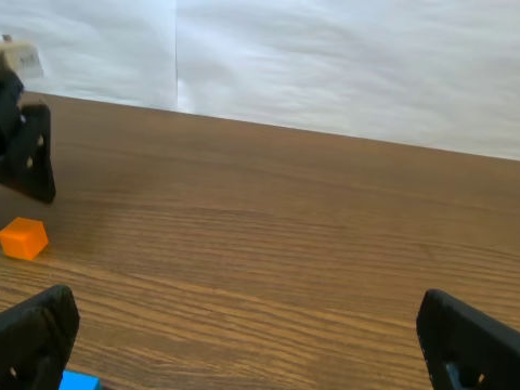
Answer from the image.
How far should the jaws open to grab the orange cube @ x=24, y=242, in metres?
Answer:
0.042 m
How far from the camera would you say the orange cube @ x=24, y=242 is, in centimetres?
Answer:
31.6 cm
